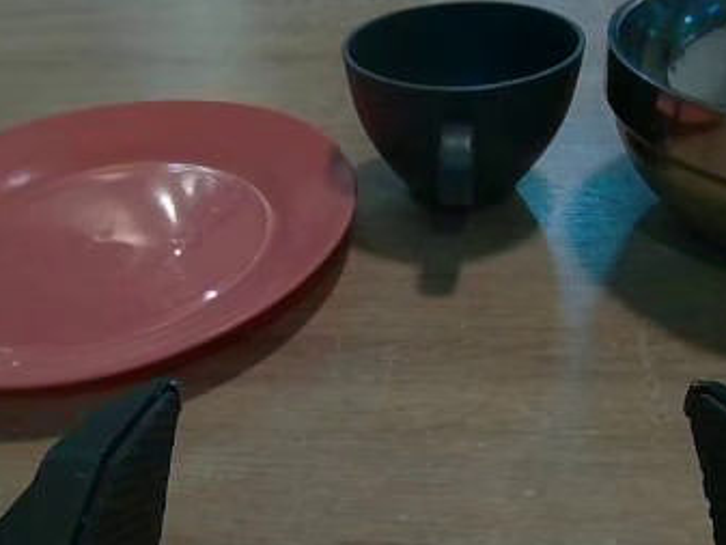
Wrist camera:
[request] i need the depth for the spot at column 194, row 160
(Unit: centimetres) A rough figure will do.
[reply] Approx. 40 cm.
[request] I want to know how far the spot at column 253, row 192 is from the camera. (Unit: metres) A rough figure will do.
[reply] Approx. 0.37 m.
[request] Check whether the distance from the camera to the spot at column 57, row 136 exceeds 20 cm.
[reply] Yes.
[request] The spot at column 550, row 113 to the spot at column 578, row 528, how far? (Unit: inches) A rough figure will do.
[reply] Approx. 6 in.
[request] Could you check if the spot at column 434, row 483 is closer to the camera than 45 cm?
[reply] Yes.
